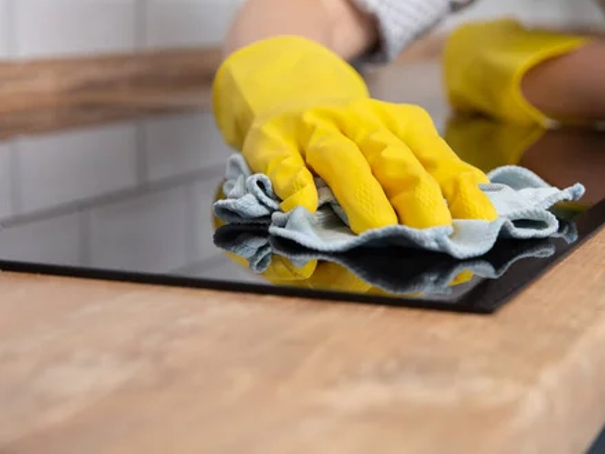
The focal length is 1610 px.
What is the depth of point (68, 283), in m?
0.991
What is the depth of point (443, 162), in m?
1.115
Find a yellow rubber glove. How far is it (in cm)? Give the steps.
Position in the image: (341, 140)
Opposite edges: (219, 73), (489, 220)
Size in pixels = sqrt((489 - 219)^2 + (220 - 73)^2) = 307 px
Actual size ≈ 21.9 cm
Distance from the camera = focal length * actual size / size in pixels = 1610 * 21.9 / 307 = 114.9 cm
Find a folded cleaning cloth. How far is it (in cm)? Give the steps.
Position in the image: (455, 239)
Opposite edges: (212, 209), (579, 198)
Size in pixels = sqrt((579 - 212)^2 + (209 - 198)^2) = 367 px
Actual size ≈ 25.0 cm
Distance from the camera = focal length * actual size / size in pixels = 1610 * 25.0 / 367 = 109.7 cm
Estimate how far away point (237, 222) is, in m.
1.134
